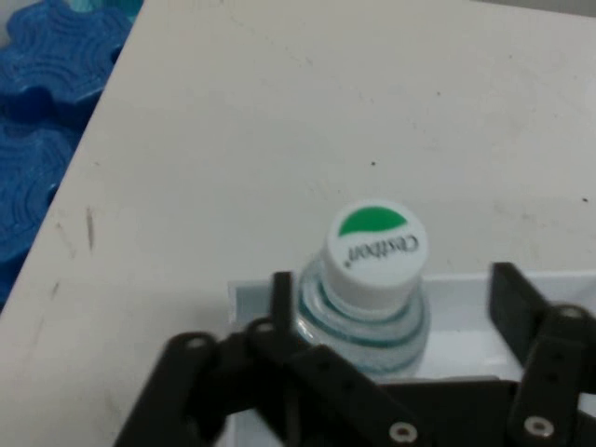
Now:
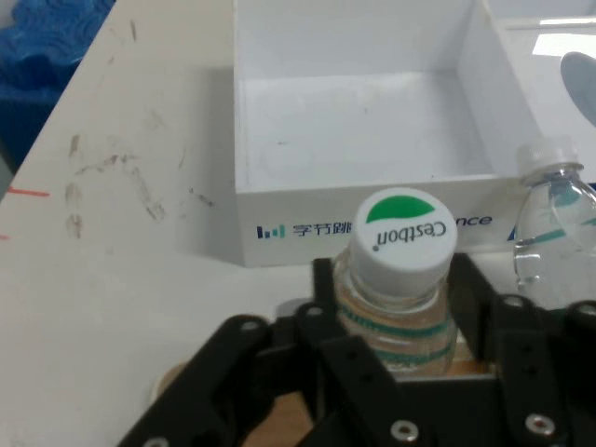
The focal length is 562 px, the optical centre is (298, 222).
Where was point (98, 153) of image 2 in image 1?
out of view
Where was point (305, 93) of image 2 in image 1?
hidden
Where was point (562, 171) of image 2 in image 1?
out of view
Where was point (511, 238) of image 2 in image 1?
out of view
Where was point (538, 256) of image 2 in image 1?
out of view
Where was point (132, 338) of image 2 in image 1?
out of view
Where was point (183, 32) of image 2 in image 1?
[161, 231]
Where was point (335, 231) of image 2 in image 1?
out of view
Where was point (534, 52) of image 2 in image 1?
out of view
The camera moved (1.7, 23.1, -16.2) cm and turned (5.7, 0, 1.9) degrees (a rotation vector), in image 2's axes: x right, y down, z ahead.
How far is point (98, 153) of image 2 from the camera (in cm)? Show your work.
Match in image 1: out of view, so can't triangulate
Estimated depth ≈ 45.2 cm
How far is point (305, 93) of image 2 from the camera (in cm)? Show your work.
Match in image 1: hidden, so can't triangulate
Estimated depth ≈ 49.1 cm
